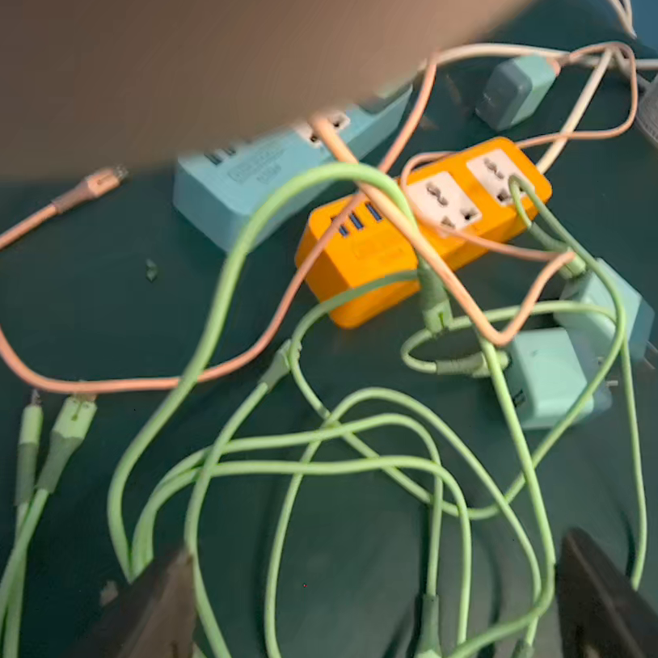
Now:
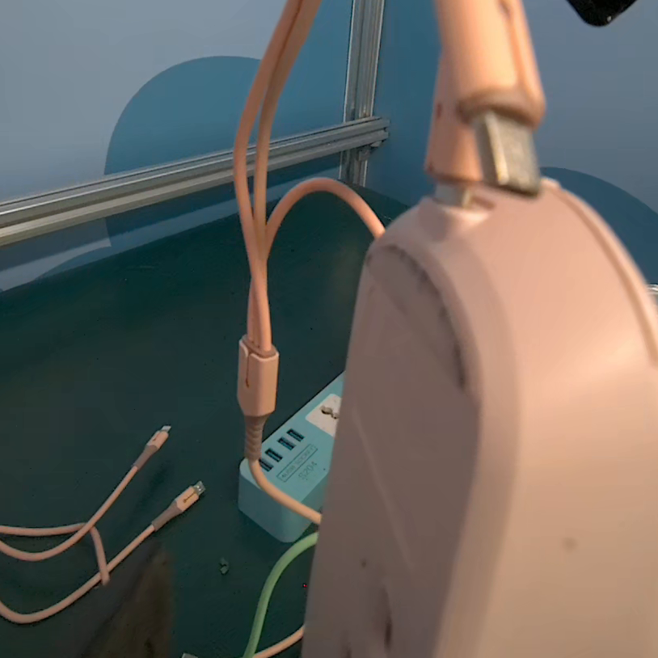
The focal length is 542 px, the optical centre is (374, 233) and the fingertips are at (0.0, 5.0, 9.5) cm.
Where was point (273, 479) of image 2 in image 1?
[223, 177]
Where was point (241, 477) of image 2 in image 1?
[179, 169]
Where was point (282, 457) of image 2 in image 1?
[234, 153]
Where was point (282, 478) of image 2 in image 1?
[235, 178]
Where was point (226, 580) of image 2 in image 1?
[154, 288]
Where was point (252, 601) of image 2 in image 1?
[198, 313]
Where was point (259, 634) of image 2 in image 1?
[211, 349]
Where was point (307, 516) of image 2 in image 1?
[266, 226]
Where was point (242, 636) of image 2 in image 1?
[183, 352]
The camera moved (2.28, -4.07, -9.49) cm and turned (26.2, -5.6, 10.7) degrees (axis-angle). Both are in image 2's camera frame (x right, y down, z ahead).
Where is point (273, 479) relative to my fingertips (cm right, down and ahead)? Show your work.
Same point in image 1: (223, 177)
Lens distortion: small, but non-square pixels can throw off triangulation
Estimated depth ≈ 32.6 cm
Right of the camera ≈ -6.1 cm
Down from the camera ≈ 13.8 cm
Offset = (right, down, depth) - fingertips = (-6.1, 13.8, 32.6) - (0.0, 5.0, 9.5) = (-6.1, 8.8, 23.1) cm
Between the fingers? no
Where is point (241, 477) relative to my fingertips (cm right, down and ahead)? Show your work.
Same point in image 1: (179, 169)
Lens distortion: small, but non-square pixels can throw off triangulation
Estimated depth ≈ 33.2 cm
Right of the camera ≈ -8.1 cm
Down from the camera ≈ 13.9 cm
Offset = (right, down, depth) - fingertips = (-8.1, 13.9, 33.2) - (0.0, 5.0, 9.5) = (-8.1, 8.9, 23.7) cm
Between the fingers? no
